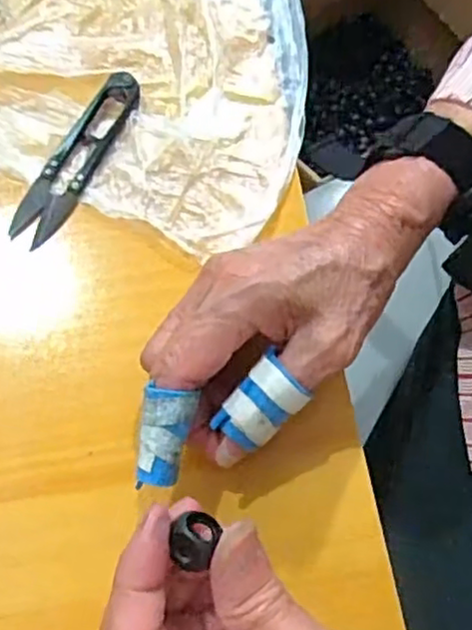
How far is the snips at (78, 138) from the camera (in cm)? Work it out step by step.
Endpoints: (125, 72), (13, 239)
Actual size ≈ 10.0 cm
Apparent size = √((125 - 13)² + (239 - 72)²) = 201 px
Focal length ≈ 680 px
Distance from the camera = focal length × actual size / apparent size = 680 × 10.0 / 201 = 33.8 cm
